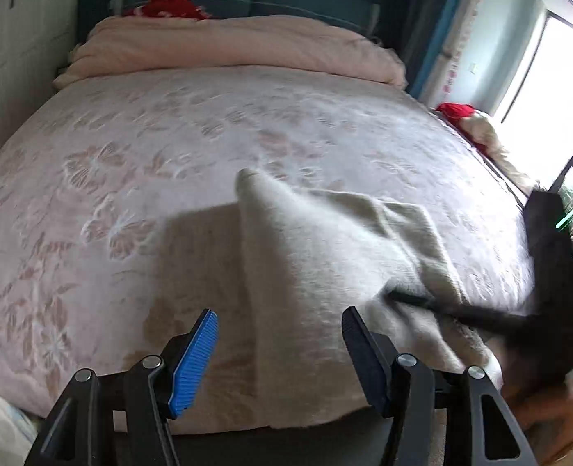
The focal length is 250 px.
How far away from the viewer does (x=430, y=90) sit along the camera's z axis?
1.552 metres

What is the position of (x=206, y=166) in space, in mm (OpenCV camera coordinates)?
(-123, -105, 371)

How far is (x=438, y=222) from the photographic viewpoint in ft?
1.348

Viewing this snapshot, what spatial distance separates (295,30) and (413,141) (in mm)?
903

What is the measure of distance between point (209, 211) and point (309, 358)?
220mm

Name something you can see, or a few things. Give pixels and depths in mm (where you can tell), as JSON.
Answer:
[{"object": "window", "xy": [558, 86]}, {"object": "folded pink quilt", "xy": [230, 48], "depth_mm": 775}, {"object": "pink flowered bedspread", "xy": [156, 151], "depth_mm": 373}, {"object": "small cream-white garment", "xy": [320, 258], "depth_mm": 213}]

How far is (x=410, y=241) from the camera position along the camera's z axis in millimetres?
275

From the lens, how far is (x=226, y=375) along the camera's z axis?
0.191 metres

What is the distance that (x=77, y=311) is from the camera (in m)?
0.181

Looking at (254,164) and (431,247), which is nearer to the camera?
(431,247)

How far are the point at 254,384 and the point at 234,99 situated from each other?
0.615 m

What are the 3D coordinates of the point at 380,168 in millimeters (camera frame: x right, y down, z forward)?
(194, -134, 486)

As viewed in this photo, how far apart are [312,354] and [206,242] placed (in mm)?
177

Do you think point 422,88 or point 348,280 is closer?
point 348,280

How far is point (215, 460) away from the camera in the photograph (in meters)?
0.144

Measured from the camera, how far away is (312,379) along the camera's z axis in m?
0.152

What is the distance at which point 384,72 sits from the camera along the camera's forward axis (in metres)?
1.198

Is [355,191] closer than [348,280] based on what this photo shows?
No
